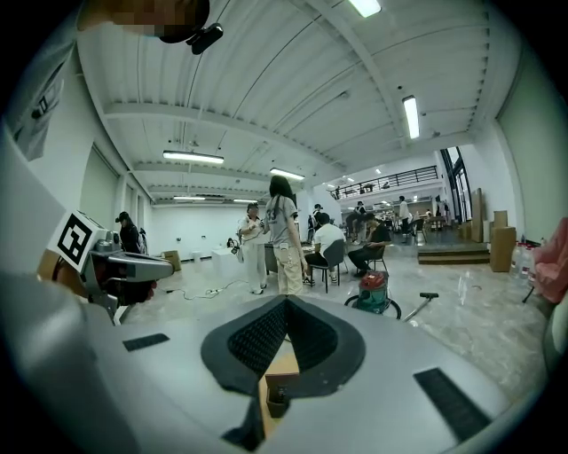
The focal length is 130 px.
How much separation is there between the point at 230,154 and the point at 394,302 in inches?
156.91

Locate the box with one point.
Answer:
(272,390)

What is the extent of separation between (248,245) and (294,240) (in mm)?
1201

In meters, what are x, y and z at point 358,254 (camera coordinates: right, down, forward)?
(1.251, 0.461, 2.118)

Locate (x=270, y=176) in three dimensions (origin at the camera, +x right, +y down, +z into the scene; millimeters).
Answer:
(-531, -1745, 4295)

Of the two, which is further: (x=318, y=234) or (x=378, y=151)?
(x=378, y=151)

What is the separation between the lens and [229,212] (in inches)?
239.83

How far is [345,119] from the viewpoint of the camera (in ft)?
6.18

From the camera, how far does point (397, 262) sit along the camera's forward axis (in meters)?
2.60

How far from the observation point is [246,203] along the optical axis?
653.8 centimetres

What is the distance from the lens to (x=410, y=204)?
3357 millimetres

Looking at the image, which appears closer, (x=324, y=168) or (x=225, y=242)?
(x=324, y=168)

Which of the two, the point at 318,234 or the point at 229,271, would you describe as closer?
the point at 318,234

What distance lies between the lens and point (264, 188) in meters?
5.46

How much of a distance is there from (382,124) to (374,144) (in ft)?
2.32

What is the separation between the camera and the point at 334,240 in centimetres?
182.6

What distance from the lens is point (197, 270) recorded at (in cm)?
372.3

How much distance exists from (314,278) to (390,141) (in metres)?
3.38
